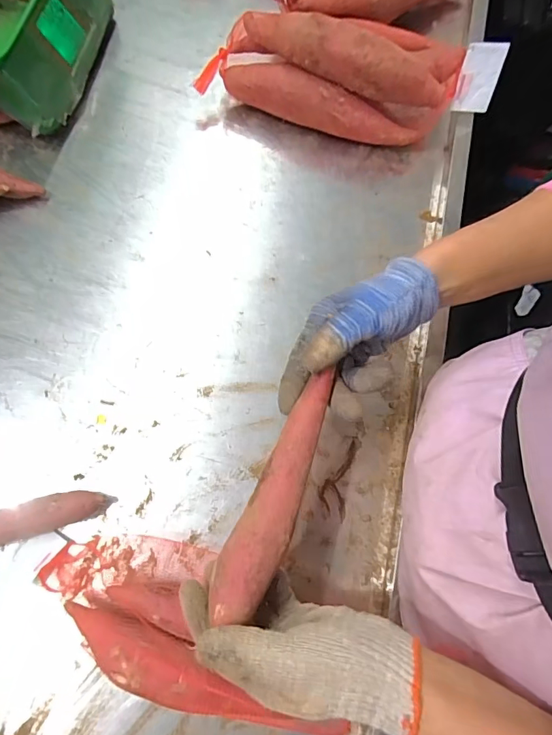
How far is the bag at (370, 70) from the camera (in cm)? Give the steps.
Endpoints: (207, 60), (488, 108)
Real size ≈ 33.0 cm
Apparent size = sqrt((488 - 207)^2 + (108 - 60)^2) = 285 px
Focal length ≈ 430 px
Depth = focal length * real size / apparent size = 430 * 33.0 / 285 = 49.8 cm
